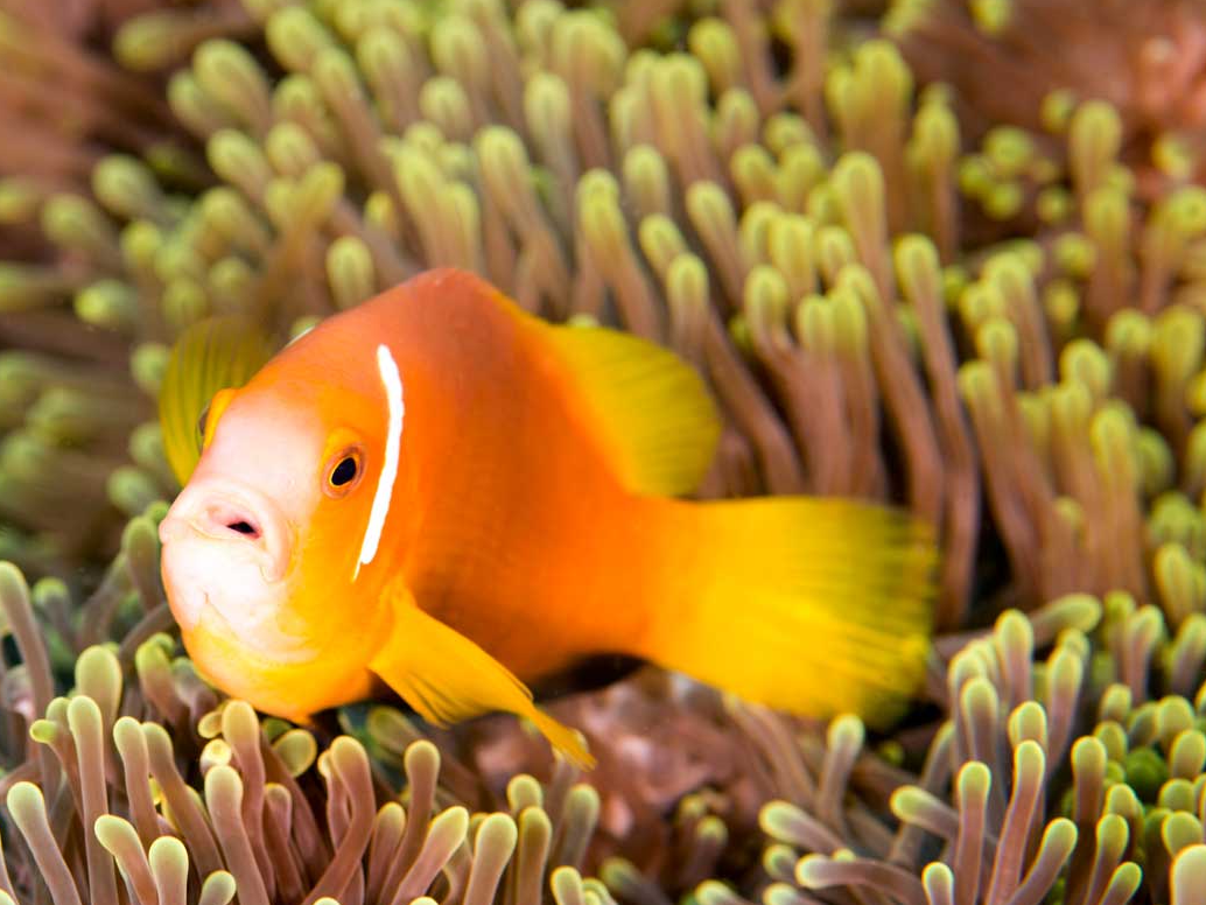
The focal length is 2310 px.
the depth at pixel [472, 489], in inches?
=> 8.6 in.
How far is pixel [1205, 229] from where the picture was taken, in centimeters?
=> I'd say 28.6 cm.
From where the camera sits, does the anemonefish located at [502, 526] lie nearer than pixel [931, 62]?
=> Yep.
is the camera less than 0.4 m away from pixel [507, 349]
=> Yep.
